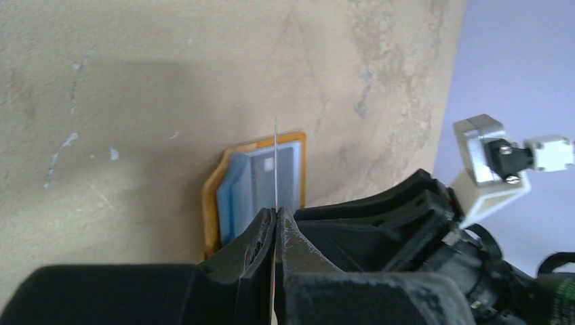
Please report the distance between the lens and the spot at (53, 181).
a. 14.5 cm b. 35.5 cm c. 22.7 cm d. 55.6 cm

a

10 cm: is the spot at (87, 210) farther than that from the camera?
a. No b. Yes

b

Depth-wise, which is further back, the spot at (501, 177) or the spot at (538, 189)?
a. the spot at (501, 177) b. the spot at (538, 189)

b

